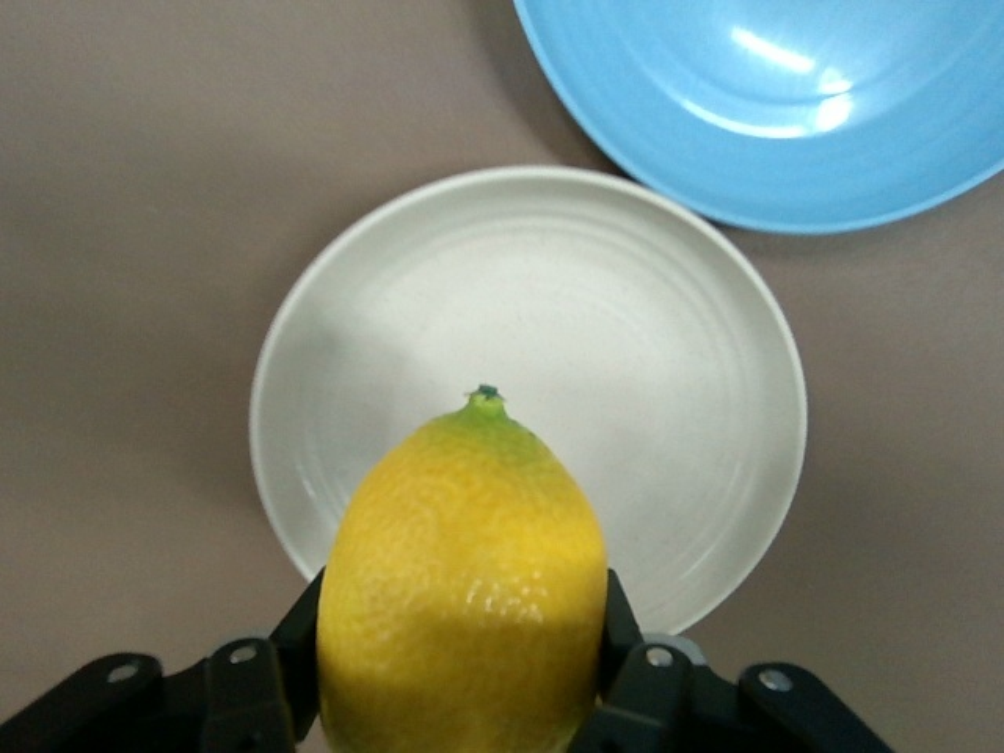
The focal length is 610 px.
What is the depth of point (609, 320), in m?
0.214
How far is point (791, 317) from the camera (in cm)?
22.0
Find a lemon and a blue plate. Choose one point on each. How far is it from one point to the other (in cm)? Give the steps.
Lemon: pixel (461, 604), depth ≈ 10.7 cm
Blue plate: pixel (782, 116), depth ≈ 19.1 cm
Offset in the image plane ≈ 15.6 cm
Depth offset = 19.1 - 10.7 = 8.4 cm
Total distance = sqrt(offset in the image plane^2 + depth offset^2) = sqrt(15.6^2 + 8.4^2) = 17.7 cm
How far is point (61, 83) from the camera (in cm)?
19.4
